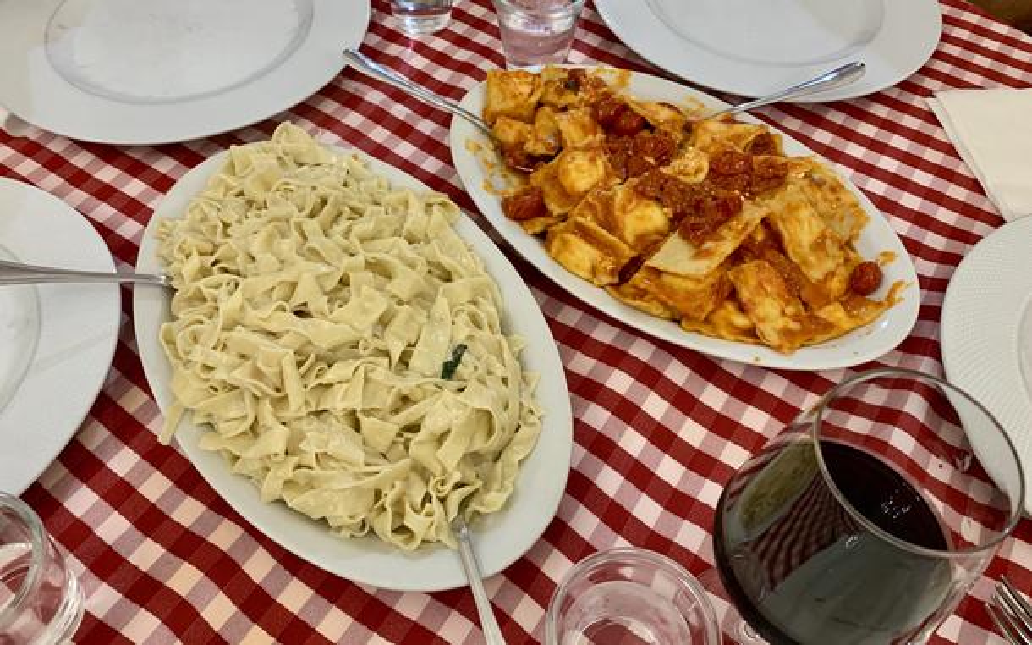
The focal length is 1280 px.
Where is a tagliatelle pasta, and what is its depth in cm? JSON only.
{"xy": [344, 344], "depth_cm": 83.5}
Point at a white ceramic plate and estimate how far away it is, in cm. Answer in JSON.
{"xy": [667, 329], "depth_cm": 89.4}
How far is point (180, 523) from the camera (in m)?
0.807
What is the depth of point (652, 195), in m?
0.934
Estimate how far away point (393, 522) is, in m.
0.778
